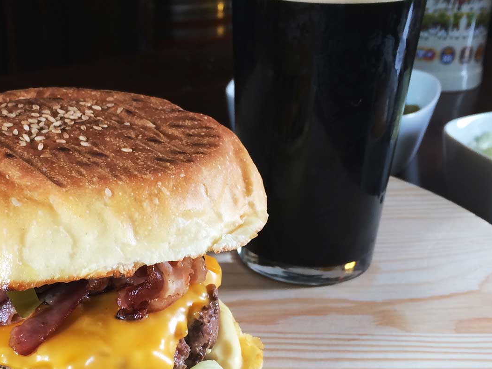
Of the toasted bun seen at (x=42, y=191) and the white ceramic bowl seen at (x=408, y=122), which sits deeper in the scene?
the white ceramic bowl
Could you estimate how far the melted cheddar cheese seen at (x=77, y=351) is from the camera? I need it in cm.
27.7 centimeters
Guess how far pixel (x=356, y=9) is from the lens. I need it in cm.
33.5 centimeters
